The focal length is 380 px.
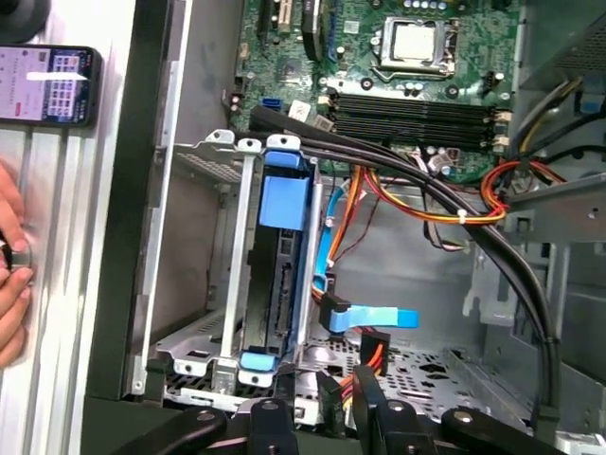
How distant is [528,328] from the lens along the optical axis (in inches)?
11.83

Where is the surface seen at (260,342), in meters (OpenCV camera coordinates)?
(-0.022, 0.058, 0.197)

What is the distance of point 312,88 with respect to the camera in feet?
1.107

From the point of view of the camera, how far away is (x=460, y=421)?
0.104 meters

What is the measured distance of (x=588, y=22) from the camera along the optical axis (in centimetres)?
23.9

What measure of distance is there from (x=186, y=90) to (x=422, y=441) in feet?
0.825

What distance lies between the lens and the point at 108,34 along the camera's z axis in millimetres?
377

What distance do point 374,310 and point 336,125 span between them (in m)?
0.211

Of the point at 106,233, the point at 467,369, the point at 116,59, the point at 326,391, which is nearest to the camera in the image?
the point at 326,391

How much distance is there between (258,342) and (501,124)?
262 mm

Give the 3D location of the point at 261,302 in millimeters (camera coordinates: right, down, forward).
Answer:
(-22, 37, 197)

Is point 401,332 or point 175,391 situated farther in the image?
point 401,332

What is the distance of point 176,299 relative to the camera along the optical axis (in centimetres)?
27.0

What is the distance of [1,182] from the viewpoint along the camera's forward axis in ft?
1.181

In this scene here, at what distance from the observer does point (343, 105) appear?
1.080 ft

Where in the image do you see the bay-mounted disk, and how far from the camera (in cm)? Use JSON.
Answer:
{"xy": [282, 275], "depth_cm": 19.8}

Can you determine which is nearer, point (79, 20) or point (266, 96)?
point (266, 96)

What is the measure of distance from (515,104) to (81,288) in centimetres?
44.8
